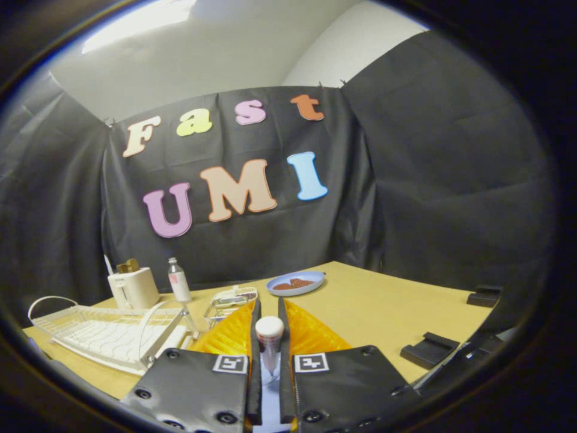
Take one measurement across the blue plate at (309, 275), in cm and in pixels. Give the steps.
Real size ≈ 19.8 cm
Edges: (268, 290), (324, 277)
Size in pixels = sqrt((324 - 268)^2 + (290 - 277)^2) = 57 px
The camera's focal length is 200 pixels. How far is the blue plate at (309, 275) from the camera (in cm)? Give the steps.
Depth = focal length * real size / size in pixels = 200 * 19.8 / 57 = 69.5 cm
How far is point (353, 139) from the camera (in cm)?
102.4
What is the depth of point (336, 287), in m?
0.566
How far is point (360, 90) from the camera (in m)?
0.890
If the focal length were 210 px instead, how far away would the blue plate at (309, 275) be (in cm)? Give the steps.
Depth = focal length * real size / size in pixels = 210 * 19.8 / 57 = 72.9 cm
